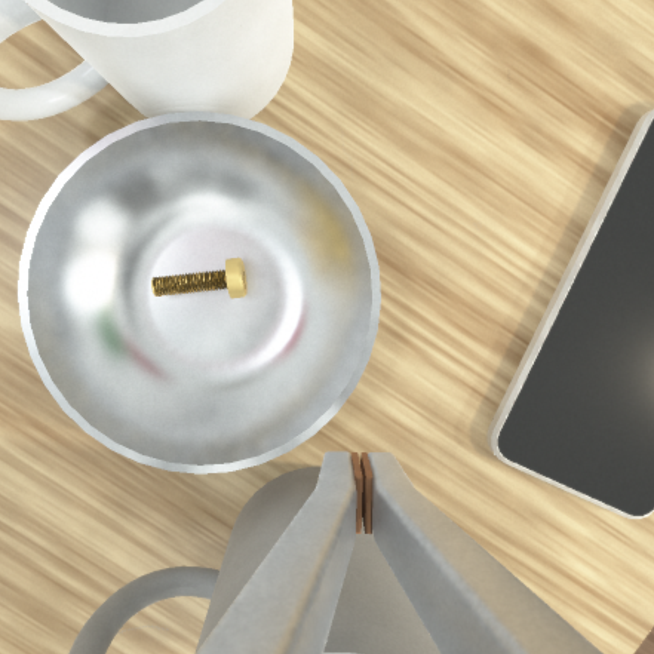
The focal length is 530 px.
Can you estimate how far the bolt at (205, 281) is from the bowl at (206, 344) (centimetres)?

2.7 cm

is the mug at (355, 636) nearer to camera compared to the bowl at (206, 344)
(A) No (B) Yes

(B) Yes

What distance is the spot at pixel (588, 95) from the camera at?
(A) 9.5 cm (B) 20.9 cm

(B) 20.9 cm

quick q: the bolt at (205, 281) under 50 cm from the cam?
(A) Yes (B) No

(A) Yes

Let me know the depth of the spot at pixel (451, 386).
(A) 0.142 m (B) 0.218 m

(B) 0.218 m

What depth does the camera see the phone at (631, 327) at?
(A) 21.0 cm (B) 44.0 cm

(A) 21.0 cm

